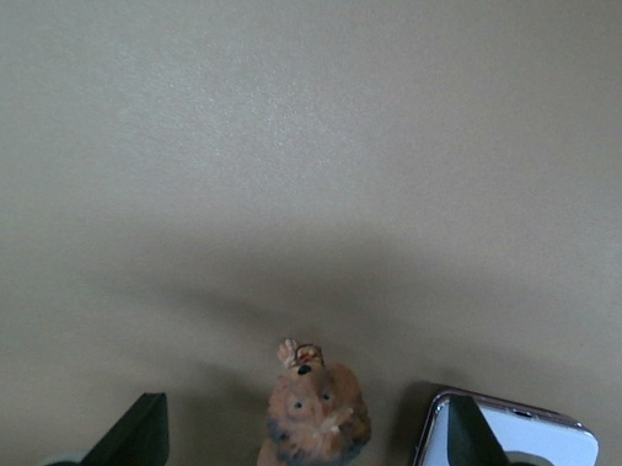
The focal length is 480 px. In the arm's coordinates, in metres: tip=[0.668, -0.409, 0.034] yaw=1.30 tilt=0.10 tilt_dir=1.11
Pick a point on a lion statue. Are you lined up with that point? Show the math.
Lion statue: pixel (311, 433)
Going straight down, the gripper lands at: (309, 405)
Error right in the picture ≈ 0.000 m
Error up in the picture ≈ 0.008 m (measured in the arm's xy plane; from this camera angle, the point appears below the landing spot)
Picture right, in the arm's axes = (cos(yaw), sin(yaw)) = (cos(1.30), sin(1.30)) = (0.267, 0.964)
Picture up, in the arm's axes = (-sin(yaw), cos(yaw)) = (-0.964, 0.267)
Move = error right * picture right + error up * picture up = 0.000 * (0.267, 0.964) + 0.008 * (-0.964, 0.267) = (-0.008, 0.002) m
Target = tip + move = (0.668, -0.409) + (-0.008, 0.002) = (0.660, -0.407) m
Length of the move = sqrt((-0.008)^2 + 0.002^2) = 0.008 m
Lined up (within 0.02 m)? 0.008 < 0.02, so yes
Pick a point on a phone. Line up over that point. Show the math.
Phone: pixel (532, 448)
Going straight down, the gripper lands at: (309, 405)
Error right in the picture ≈ 0.096 m
Error up in the picture ≈ -0.041 m
Picture right, in the arm's axes = (cos(yaw), sin(yaw)) = (cos(1.30), sin(1.30)) = (0.267, 0.964)
Picture up, in the arm's axes = (-sin(yaw), cos(yaw)) = (-0.964, 0.267)
Move = error right * picture right + error up * picture up = 0.096 * (0.267, 0.964) + (-0.041) * (-0.964, 0.267) = (0.065, 0.082) m
Target = tip + move = (0.668, -0.409) + (0.065, 0.082) = (0.733, -0.327) m
Length of the move = sqrt(0.065^2 + 0.082^2) = 0.105 m
Already lined up (within 0.02 m)? 0.105 >= 0.02, so no
